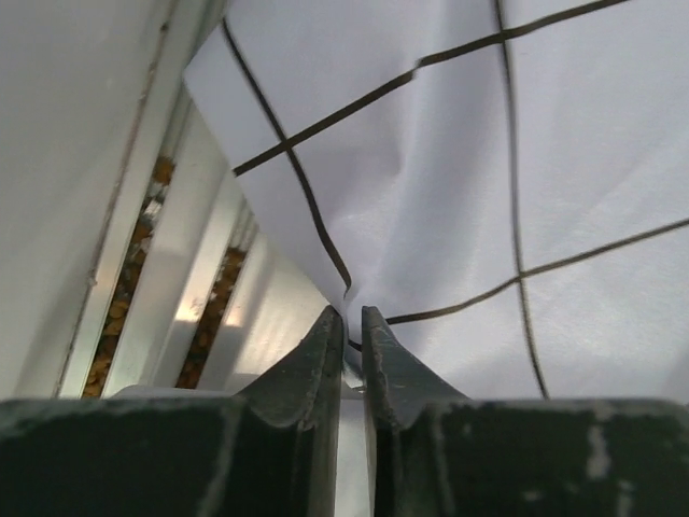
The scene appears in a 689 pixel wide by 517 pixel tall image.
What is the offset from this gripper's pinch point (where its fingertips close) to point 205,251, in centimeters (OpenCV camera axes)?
(-5.2, -2.1, 1.8)

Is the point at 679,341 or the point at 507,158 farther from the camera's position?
the point at 679,341

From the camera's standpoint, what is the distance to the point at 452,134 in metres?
0.163

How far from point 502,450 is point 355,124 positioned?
14.2 cm

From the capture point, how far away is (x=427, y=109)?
0.159 metres

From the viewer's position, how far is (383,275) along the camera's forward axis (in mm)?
169

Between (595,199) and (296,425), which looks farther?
(595,199)

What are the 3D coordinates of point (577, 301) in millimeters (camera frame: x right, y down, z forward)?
(97, 18, 189)

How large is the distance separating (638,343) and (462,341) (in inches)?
3.11

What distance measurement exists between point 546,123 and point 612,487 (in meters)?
0.160

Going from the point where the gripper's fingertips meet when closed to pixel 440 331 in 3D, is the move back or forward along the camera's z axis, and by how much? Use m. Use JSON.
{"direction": "forward", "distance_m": 0.035}

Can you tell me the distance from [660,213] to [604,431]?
0.605 feet

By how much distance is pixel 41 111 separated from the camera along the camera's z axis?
142 millimetres

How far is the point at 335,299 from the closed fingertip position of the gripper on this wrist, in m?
0.022

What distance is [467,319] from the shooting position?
0.186m

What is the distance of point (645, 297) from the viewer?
0.189m

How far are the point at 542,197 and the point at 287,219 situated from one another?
3.81 inches

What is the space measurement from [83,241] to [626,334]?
0.217m

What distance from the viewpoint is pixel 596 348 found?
195 mm

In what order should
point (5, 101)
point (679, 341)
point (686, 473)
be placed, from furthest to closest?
point (679, 341), point (5, 101), point (686, 473)

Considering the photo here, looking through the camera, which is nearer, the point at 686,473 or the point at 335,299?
the point at 686,473

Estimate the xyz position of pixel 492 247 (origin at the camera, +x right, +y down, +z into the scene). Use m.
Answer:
(0.058, -0.004, 0.178)

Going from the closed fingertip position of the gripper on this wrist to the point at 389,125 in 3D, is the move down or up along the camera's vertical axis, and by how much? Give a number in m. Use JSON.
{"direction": "up", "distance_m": 0.064}

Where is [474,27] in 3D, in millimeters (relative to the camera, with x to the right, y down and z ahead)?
(42, -75, 149)

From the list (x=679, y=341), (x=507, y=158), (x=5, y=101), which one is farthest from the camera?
(x=679, y=341)

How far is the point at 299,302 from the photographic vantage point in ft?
0.581

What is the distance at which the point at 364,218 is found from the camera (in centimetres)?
16.5
